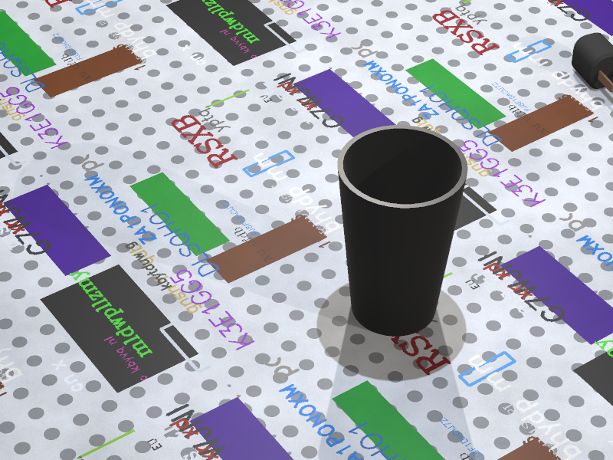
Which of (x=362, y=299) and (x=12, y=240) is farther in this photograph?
(x=12, y=240)

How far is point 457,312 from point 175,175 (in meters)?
0.205

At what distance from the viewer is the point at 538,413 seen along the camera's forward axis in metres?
0.880

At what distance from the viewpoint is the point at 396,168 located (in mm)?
909

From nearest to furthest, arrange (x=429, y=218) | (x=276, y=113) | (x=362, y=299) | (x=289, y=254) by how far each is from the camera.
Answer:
(x=429, y=218), (x=362, y=299), (x=289, y=254), (x=276, y=113)

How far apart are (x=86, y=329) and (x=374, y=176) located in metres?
0.183

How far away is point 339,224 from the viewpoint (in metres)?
0.992

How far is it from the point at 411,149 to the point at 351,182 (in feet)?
0.125

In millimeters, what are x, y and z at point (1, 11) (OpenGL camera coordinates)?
(-214, 153, -1156)

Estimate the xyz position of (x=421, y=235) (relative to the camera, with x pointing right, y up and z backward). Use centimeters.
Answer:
(6.0, -0.3, -86.3)

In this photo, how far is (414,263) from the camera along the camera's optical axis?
34.55 inches

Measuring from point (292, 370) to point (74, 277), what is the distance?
14.6 cm

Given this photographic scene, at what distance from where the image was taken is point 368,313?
3.002 ft

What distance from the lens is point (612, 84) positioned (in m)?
1.071

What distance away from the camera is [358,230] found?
872 mm

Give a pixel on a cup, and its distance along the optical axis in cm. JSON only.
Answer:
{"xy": [398, 234], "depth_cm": 86.0}

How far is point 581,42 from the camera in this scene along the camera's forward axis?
1.091m

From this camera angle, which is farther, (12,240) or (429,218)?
(12,240)
